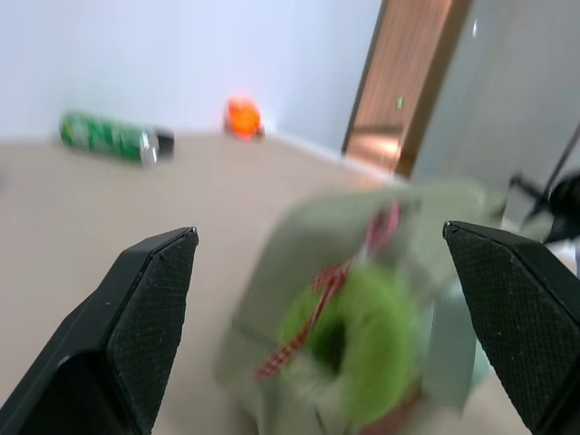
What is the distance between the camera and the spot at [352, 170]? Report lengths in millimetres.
819 mm
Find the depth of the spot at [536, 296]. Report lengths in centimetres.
6.6 cm
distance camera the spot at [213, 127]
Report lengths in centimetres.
85.1 cm
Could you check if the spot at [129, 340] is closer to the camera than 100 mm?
Yes
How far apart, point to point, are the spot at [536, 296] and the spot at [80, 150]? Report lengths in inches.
25.3 in
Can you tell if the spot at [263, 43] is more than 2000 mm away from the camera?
No
